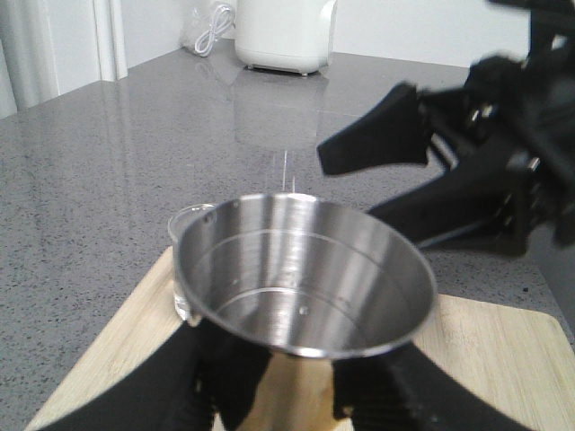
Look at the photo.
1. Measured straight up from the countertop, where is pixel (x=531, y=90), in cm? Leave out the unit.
17.1
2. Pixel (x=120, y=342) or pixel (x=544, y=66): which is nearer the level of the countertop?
pixel (x=120, y=342)
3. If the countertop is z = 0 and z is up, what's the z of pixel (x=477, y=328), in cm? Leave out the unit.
1.5
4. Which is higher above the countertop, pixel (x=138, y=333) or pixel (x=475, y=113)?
pixel (x=475, y=113)
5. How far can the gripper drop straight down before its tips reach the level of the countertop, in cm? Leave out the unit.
13.2
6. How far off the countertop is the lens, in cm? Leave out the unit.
21.5
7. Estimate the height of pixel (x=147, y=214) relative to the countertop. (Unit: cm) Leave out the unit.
0.0
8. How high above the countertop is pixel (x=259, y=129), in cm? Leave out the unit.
0.0
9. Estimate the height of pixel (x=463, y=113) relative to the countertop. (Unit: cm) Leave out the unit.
14.6
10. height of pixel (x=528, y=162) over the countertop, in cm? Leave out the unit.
15.0
